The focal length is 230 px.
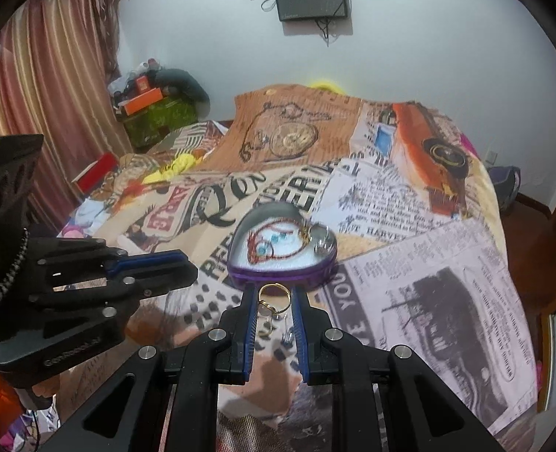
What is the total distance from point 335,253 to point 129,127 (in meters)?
1.840

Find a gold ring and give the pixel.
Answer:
[274,297]

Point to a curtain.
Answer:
(50,102)

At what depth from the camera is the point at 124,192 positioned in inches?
15.91

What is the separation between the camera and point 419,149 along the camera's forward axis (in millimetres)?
503

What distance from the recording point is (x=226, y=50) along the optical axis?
1.188 m

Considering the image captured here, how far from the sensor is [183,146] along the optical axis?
1.014m

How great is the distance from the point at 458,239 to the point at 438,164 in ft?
1.195

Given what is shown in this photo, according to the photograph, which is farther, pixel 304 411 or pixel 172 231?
pixel 172 231

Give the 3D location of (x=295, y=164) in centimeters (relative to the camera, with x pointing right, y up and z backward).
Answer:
(4.0, 13.8, -49.9)

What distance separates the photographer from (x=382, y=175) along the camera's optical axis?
0.383 meters

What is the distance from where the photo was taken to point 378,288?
187 mm

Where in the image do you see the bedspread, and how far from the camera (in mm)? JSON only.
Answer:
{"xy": [443, 286], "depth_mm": 171}

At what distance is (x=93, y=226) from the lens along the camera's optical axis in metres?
0.605

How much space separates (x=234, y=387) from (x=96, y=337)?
99 mm

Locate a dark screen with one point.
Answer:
(310, 5)

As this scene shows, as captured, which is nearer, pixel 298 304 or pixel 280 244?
pixel 298 304

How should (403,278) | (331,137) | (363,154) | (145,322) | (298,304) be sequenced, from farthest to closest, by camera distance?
(331,137)
(363,154)
(403,278)
(145,322)
(298,304)

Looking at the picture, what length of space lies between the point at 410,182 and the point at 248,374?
48.3 cm

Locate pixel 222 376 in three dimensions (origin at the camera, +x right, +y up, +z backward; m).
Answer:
(-0.018, -0.049, -0.061)

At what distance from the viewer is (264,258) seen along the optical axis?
0.204 meters
